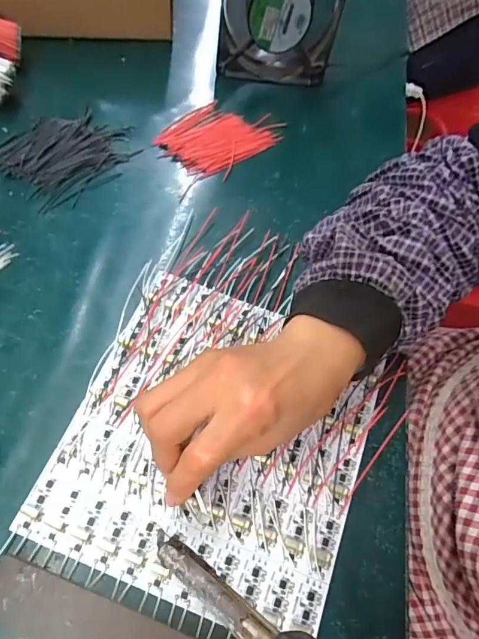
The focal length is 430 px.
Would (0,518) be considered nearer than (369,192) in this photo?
Yes

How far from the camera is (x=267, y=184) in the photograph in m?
0.467

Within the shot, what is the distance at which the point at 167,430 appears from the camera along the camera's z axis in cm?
22.5

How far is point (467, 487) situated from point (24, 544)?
286 millimetres

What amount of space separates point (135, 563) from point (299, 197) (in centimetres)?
36.4

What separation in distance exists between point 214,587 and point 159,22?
0.612 metres

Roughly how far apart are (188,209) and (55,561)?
1.047ft

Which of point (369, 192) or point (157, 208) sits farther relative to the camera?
point (157, 208)

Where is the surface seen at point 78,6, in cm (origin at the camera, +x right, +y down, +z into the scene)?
(-18.7, -33.7, 55.8)

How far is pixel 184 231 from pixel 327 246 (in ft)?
0.464

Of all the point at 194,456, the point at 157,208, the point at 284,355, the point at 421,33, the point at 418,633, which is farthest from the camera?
the point at 421,33

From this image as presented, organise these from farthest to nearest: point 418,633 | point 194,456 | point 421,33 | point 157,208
1. point 421,33
2. point 157,208
3. point 418,633
4. point 194,456

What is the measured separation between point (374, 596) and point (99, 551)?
6.85 inches

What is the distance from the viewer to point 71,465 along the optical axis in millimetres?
265

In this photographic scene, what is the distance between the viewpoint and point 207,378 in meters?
0.232

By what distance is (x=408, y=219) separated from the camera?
328mm

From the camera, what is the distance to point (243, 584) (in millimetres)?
237

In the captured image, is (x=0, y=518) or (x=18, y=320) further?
(x=18, y=320)

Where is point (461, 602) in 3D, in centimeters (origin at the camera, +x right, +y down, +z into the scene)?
(16.6, 21.2, 30.5)

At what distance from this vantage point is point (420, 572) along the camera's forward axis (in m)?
0.327

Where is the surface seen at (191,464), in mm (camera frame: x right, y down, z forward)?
(-26, 80, 223)

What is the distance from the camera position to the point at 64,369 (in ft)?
1.026

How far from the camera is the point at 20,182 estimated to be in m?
0.425
